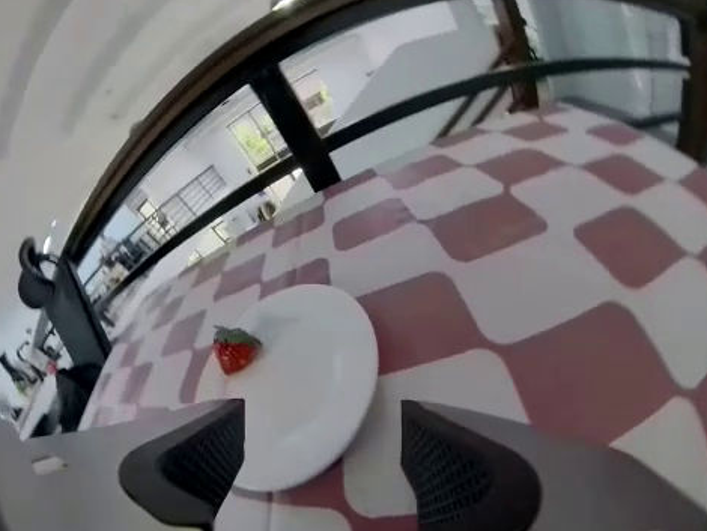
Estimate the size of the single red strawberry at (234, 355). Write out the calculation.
Actual span ≈ 3.9 cm
Opposite edges: (232, 373), (239, 328)
Span in pixels = √((239 − 232)² + (373 − 328)²) = 46 px
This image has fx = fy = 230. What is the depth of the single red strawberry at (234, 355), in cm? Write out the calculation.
Distance from the camera = focal length × actual span / span in pixels = 230 × 3.9 / 46 = 19.5 cm
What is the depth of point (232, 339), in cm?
18.3
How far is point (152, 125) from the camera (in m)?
0.296
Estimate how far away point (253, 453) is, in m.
0.125
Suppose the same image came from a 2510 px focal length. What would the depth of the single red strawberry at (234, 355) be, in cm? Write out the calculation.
Distance from the camera = focal length × actual span / span in pixels = 2510 × 3.9 / 46 = 212.8 cm
